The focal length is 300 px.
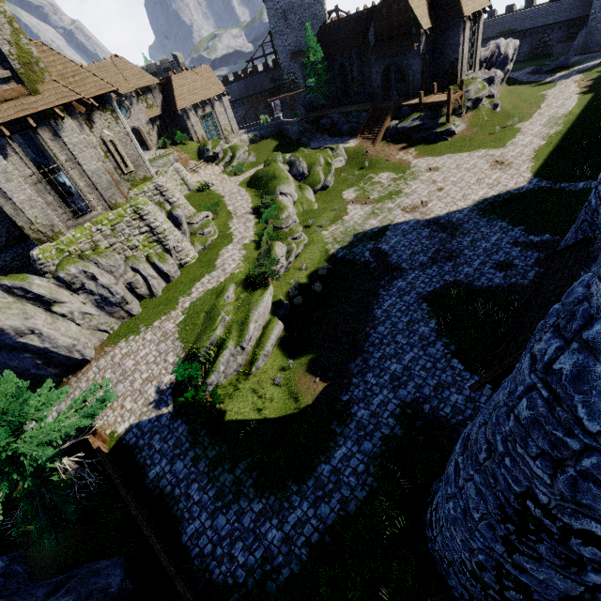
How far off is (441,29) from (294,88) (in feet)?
109

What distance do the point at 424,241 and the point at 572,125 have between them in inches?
877

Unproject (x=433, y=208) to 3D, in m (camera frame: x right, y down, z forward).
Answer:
(10.35, -7.13, 23.41)

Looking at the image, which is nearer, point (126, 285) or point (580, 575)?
point (580, 575)

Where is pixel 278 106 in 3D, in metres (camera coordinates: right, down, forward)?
(-4.24, -37.27, 57.75)

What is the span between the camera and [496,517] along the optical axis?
501cm

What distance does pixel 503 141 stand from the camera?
2941cm

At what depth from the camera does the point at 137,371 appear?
15.8 m

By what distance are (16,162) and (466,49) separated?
42.0 meters

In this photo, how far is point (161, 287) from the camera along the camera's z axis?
66.9 feet

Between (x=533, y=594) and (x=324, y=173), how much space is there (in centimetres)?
3204

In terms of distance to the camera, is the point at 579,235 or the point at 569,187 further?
the point at 569,187

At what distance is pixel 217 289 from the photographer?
19.0 m

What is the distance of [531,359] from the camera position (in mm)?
3844

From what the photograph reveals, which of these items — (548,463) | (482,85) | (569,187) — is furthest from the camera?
(482,85)

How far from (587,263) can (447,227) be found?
12.9 metres

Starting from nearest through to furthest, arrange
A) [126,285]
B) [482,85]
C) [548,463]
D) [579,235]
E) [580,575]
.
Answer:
[548,463]
[580,575]
[579,235]
[126,285]
[482,85]

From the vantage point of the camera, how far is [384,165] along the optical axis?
31844 mm

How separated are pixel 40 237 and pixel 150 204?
632cm

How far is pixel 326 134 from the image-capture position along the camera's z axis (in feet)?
130

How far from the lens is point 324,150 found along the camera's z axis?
34062 millimetres

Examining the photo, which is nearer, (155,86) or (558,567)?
(558,567)

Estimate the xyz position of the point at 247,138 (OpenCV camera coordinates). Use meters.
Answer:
(-7.84, -23.94, 44.41)
